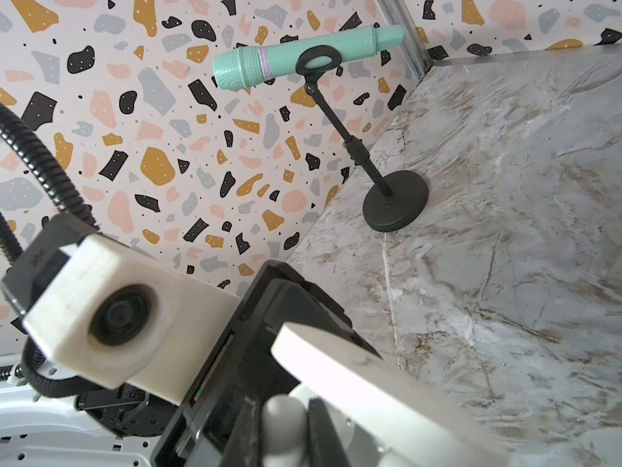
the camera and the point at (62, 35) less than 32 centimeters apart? no
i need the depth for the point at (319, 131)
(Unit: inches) 28.1 inches
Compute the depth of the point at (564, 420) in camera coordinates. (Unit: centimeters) 31.6 centimeters
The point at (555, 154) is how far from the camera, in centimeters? 45.5 centimeters
